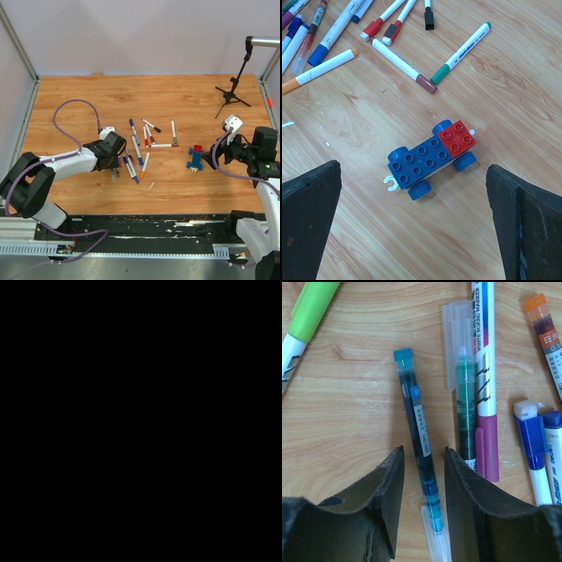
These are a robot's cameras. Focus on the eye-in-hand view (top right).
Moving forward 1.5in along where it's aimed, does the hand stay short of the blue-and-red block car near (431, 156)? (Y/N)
Y

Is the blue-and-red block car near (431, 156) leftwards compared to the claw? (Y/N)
N

